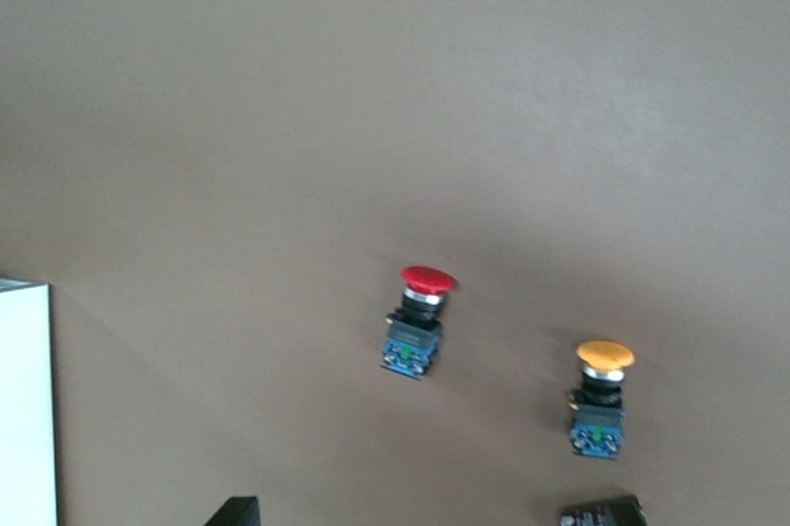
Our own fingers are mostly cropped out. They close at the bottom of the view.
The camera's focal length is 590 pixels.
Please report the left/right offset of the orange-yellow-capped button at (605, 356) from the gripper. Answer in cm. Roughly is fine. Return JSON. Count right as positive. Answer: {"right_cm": 10}
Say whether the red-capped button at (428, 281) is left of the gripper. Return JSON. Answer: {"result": true}
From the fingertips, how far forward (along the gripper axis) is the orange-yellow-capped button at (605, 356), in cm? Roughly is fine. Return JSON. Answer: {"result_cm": 24}
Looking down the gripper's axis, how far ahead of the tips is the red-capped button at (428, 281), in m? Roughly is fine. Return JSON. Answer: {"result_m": 0.27}
